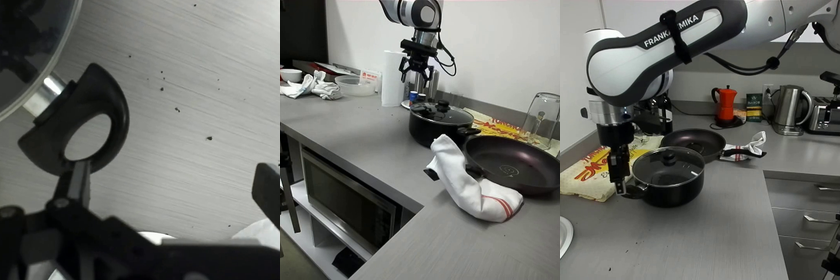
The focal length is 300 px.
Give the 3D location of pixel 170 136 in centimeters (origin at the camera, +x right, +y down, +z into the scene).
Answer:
(3.3, -0.4, 33.5)

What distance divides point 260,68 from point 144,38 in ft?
0.421

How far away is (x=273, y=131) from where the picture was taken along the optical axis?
0.359 metres

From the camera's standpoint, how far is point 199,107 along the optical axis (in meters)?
0.330

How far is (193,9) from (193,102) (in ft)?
0.302

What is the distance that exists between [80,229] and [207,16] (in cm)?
26.5

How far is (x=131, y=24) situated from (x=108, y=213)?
0.213 metres

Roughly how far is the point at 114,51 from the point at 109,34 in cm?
1.6

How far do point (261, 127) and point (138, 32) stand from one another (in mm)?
176

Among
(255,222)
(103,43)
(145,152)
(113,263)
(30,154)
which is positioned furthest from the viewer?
(255,222)

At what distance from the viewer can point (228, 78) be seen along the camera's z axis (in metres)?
0.325

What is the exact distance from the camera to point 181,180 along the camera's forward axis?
0.358m

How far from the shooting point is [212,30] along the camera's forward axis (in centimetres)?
30.5

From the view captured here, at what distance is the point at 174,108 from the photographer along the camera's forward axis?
12.80 inches

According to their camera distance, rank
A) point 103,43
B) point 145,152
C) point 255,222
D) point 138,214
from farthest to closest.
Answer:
1. point 255,222
2. point 138,214
3. point 145,152
4. point 103,43

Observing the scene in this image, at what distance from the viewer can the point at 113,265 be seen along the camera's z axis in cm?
8.5

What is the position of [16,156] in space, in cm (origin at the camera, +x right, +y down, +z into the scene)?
(-13.1, 1.8, 31.0)

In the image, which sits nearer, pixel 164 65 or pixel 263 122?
pixel 164 65

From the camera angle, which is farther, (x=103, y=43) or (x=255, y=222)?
(x=255, y=222)

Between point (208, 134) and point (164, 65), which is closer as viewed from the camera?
point (164, 65)

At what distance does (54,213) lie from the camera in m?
0.110

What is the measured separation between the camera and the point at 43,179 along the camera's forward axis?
1.067 feet

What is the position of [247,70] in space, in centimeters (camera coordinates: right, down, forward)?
(11.2, -7.3, 32.6)
